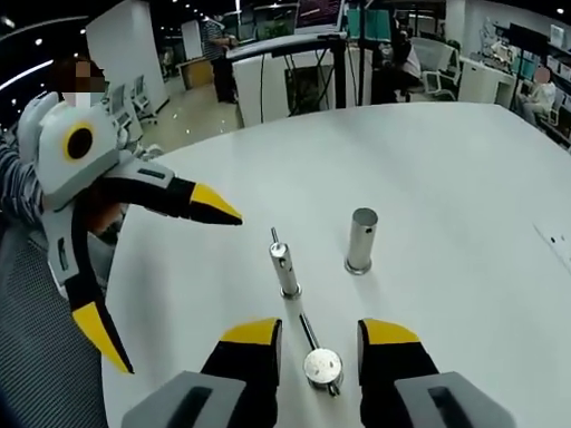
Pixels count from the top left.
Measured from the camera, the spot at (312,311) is 0.19 meters away.
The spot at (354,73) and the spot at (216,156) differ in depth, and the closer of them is the spot at (216,156).
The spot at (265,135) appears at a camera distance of 0.44 meters.
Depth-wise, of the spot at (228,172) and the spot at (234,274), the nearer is the spot at (234,274).
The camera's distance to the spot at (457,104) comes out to 0.53 meters.
